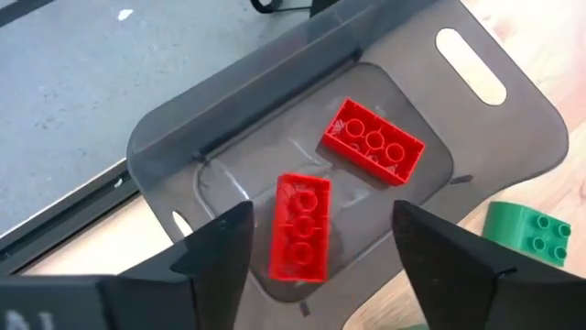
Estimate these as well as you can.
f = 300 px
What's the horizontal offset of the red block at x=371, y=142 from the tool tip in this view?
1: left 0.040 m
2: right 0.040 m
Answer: 2
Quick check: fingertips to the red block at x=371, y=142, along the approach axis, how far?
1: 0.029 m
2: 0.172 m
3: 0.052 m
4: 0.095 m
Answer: 4
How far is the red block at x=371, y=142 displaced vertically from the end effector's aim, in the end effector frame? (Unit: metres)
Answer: up 0.004 m
